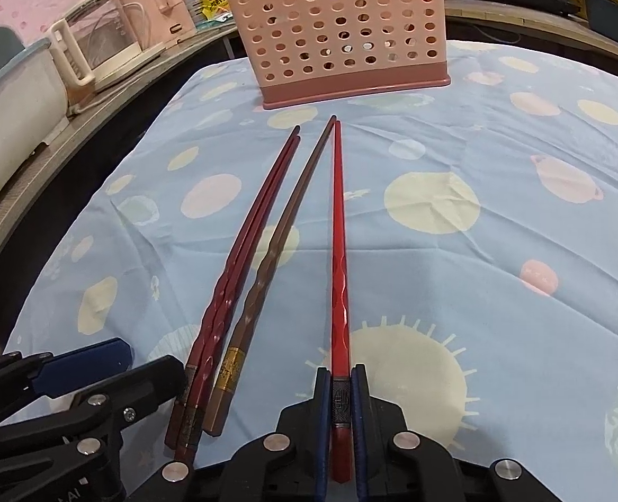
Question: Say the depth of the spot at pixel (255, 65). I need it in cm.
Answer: 27.5

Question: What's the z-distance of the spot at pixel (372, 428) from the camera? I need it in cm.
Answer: 7.5

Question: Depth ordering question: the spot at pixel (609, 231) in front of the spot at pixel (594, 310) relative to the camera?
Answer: no

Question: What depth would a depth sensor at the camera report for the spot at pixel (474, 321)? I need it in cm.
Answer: 12.0

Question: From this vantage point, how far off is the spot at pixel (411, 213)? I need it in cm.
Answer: 16.6

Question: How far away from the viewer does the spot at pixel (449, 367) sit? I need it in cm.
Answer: 11.1

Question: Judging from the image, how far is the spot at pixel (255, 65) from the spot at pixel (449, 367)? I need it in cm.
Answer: 29.6

